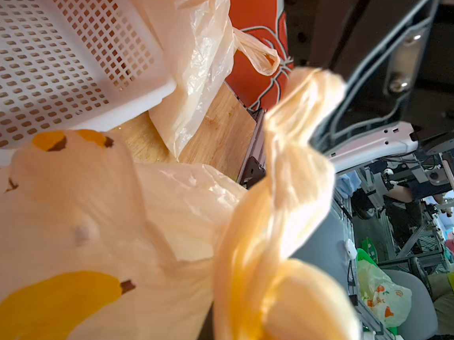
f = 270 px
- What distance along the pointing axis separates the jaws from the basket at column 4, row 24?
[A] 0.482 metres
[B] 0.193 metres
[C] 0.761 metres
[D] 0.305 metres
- D
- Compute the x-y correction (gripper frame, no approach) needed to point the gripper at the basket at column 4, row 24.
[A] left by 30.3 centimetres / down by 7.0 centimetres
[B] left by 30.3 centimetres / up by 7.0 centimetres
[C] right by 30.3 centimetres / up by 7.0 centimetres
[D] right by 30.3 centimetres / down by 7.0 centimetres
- B
